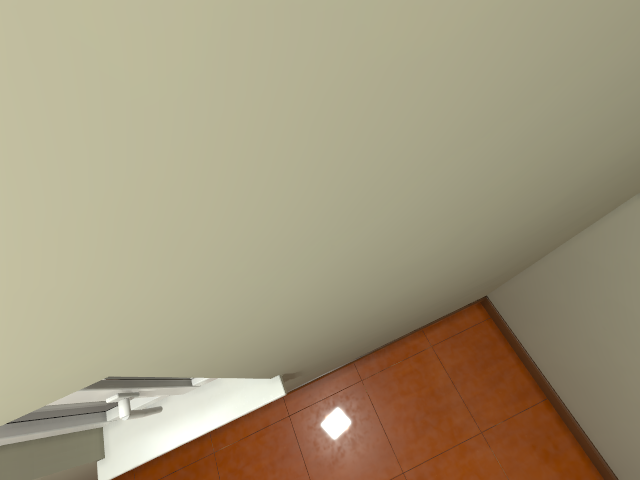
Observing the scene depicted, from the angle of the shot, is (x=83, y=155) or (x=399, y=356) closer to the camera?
(x=83, y=155)

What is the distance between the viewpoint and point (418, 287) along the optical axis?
0.652 metres

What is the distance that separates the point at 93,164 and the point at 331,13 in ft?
0.363

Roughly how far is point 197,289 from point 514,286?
1.680 meters

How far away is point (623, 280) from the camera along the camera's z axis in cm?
96.3

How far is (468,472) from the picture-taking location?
60.64 inches

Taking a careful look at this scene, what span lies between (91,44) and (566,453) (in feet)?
7.447

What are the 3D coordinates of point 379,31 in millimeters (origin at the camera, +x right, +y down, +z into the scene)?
(25, -87, 124)

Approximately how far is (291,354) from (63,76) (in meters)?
0.694

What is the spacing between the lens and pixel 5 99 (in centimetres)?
9.3

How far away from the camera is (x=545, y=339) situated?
1.458 metres

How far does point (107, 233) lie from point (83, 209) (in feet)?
0.069

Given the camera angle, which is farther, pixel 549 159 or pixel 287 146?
pixel 549 159

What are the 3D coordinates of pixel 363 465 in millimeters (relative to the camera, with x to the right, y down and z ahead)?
(234, 1215, 1606)

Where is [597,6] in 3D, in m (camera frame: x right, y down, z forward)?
(0.152, -0.128, 0.163)

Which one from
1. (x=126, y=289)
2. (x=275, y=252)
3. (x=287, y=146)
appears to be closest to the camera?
(x=287, y=146)

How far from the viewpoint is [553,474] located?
149.6 centimetres

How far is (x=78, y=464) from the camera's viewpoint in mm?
815

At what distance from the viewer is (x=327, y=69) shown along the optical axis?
0.129 meters

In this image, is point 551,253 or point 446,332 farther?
point 446,332

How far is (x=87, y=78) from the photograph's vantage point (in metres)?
0.097

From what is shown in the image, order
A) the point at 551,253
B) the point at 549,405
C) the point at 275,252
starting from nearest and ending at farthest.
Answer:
the point at 275,252 → the point at 551,253 → the point at 549,405

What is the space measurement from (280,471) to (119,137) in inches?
79.38
